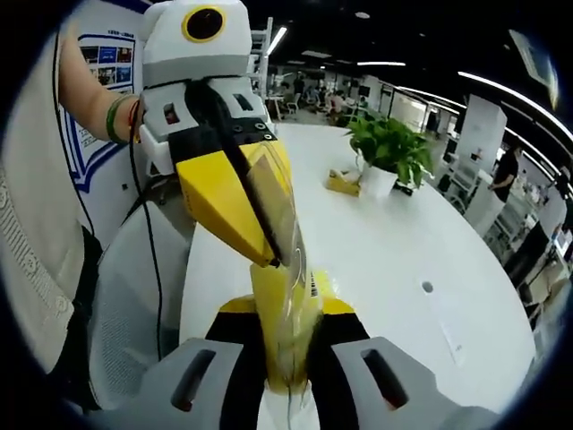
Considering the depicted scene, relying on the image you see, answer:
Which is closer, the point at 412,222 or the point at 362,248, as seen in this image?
the point at 362,248

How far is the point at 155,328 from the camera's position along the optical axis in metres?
0.26

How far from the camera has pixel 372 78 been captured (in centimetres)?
450.1

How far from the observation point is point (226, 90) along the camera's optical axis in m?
0.10

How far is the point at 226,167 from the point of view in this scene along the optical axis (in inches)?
2.69

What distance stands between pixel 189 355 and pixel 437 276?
2.013ft

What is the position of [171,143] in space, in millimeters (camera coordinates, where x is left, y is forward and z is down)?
(51, 68, -30)

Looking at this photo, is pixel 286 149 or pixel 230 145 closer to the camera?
pixel 230 145

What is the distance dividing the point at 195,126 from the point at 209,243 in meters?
0.43

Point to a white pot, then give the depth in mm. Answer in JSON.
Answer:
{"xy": [377, 184], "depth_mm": 666}

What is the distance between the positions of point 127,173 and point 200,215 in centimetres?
218.9

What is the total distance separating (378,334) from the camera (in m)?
0.29

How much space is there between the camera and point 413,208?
26.75 inches

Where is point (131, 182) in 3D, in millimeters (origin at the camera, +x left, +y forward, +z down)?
(1710, 1524, -323)

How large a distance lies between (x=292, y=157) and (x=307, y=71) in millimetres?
5894

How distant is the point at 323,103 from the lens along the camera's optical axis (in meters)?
5.22

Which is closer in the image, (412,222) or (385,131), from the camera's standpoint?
(385,131)

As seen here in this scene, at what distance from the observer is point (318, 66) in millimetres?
4796
